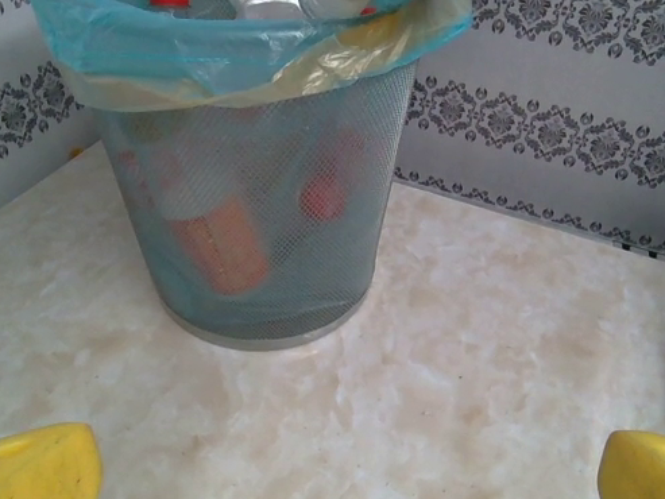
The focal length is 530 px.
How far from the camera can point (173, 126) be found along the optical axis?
29.7cm

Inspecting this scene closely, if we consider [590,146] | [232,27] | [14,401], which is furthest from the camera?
[590,146]

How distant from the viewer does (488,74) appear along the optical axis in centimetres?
59.4

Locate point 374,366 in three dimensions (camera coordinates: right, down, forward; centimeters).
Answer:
(3.6, 10.0, 45.1)

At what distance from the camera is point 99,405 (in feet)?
1.359

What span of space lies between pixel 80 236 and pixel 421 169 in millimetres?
420

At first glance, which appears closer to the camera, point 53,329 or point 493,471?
point 493,471

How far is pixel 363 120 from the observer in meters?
0.319

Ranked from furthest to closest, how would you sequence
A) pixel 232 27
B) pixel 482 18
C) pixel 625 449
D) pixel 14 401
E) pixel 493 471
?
1. pixel 482 18
2. pixel 14 401
3. pixel 493 471
4. pixel 232 27
5. pixel 625 449

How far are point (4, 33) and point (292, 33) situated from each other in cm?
44.8

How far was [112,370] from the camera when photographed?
43.8 centimetres

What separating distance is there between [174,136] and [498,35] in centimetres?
40.8

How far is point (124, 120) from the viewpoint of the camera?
305 mm

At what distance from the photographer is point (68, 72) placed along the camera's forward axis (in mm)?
290

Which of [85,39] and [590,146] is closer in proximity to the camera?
[85,39]

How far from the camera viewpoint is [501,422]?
0.415 meters

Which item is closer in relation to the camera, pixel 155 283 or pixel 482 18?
pixel 155 283

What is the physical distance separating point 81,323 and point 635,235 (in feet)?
2.055

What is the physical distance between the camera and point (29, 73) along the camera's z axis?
589 mm

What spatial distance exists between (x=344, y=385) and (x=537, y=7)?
0.418 meters

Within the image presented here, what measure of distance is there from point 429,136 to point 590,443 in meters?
0.406

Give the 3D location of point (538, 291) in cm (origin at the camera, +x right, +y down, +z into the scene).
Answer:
(20.6, 4.2, 52.2)

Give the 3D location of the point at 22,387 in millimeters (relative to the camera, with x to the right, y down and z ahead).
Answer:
(-247, 110, 423)
